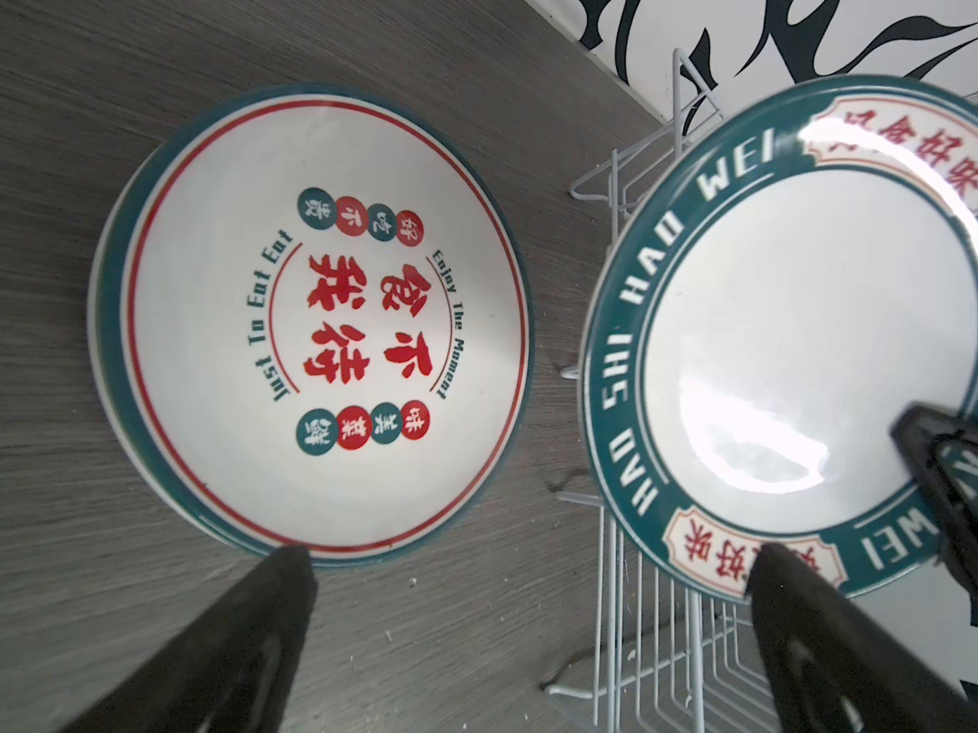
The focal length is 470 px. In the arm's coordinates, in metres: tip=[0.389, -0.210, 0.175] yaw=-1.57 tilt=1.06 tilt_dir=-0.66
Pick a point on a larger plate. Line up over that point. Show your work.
Larger plate: pixel (834, 277)
Where the gripper would land: (522, 573)
Gap right in the picture ≈ 0.119 m
Gap up in the picture ≈ 0.080 m
Picture right, in the arm's axes = (cos(yaw), sin(yaw)) = (cos(-1.57), sin(-1.57)) = (0.001, -1.000)
Picture up, in the arm's axes = (-sin(yaw), cos(yaw)) = (1.000, 0.001)
Move = gap right × picture right + gap up × picture up = 0.119 × (0.001, -1.000) + 0.080 × (1.000, 0.001) = (0.080, -0.119) m
New position = tip + move = (0.389, -0.210) + (0.080, -0.119) = (0.469, -0.329) m
Distance to move = √(0.080² + (-0.119)²) = 0.143 m
Lined up before moving (within 0.02 m)? 0.143 ≥ 0.02, so no
